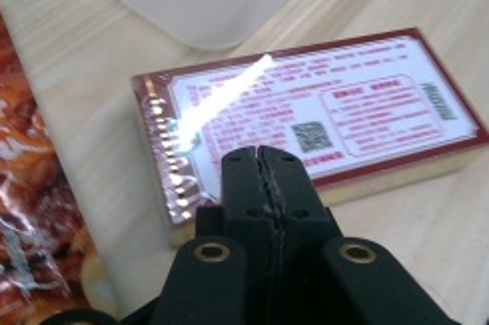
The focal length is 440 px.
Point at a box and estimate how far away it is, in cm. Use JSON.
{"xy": [356, 102], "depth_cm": 15.9}
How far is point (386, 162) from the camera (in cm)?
14.8
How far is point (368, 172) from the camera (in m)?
0.15
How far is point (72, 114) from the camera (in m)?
0.17
